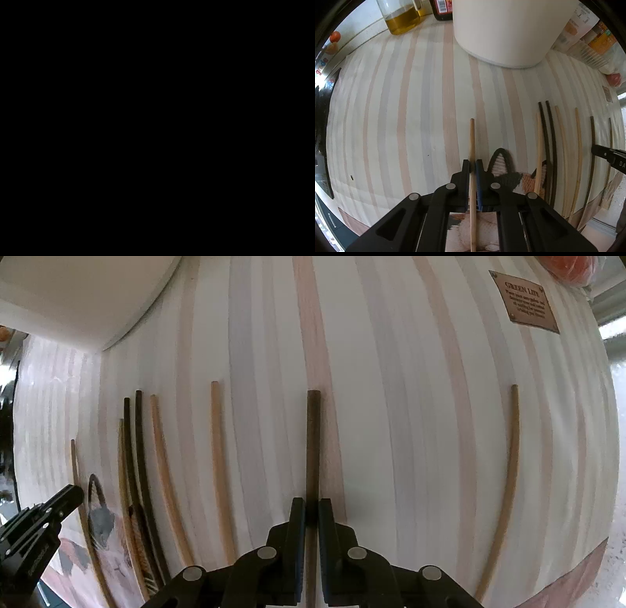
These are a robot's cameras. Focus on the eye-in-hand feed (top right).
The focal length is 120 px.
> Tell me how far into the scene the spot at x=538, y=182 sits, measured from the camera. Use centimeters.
roughly 13 cm
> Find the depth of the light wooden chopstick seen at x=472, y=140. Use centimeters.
roughly 12 cm
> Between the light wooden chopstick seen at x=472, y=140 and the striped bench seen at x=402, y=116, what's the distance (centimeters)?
roughly 8 cm
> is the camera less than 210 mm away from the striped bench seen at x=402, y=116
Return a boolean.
true
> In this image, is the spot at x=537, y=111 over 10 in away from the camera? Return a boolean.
false
